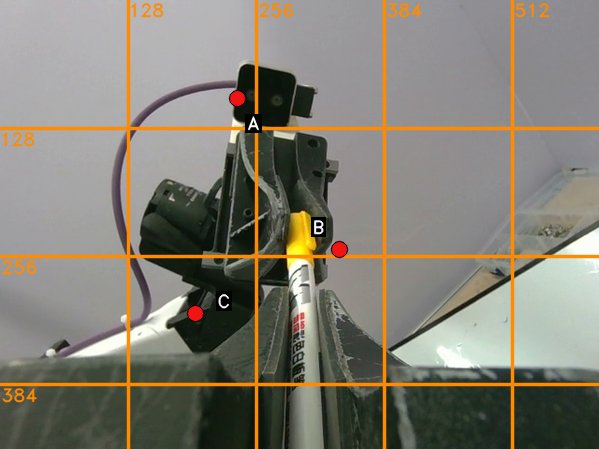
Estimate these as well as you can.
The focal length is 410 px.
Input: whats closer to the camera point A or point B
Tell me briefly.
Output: Point A is the nearer one.
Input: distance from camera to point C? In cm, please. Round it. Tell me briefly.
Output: Estimated at 35 centimetres.
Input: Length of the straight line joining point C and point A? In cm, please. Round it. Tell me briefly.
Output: Roughly 18 centimetres.
